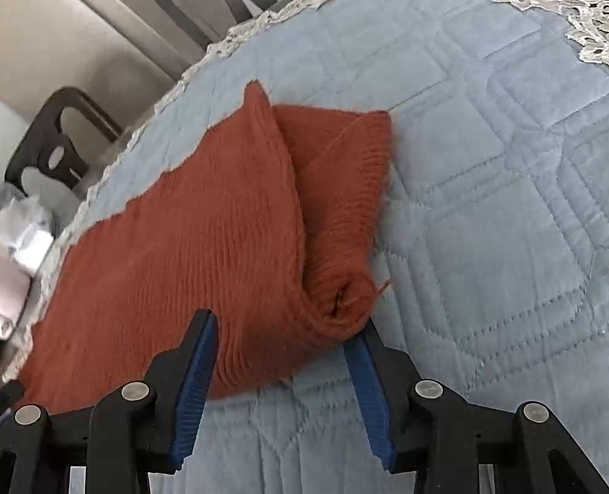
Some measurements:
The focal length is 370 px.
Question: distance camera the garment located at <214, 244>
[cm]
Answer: 17.7

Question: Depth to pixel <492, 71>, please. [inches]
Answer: 5.8

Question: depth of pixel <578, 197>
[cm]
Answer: 9.8

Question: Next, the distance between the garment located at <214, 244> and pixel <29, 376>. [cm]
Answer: 27.3

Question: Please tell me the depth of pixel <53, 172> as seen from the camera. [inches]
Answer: 32.1

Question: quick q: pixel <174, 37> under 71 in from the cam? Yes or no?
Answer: Yes.

